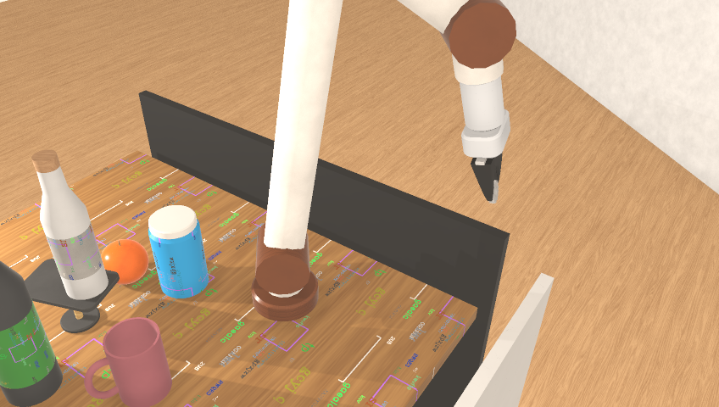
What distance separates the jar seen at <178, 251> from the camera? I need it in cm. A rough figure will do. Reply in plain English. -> Roughly 96 cm from the viewpoint.
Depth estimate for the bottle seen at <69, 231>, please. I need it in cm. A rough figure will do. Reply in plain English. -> Approximately 83 cm.
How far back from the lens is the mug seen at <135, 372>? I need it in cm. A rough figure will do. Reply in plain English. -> About 81 cm.
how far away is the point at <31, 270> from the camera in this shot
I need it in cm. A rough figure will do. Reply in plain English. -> It's roughly 108 cm from the lens.
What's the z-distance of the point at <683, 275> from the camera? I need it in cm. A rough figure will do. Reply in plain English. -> Close to 249 cm.
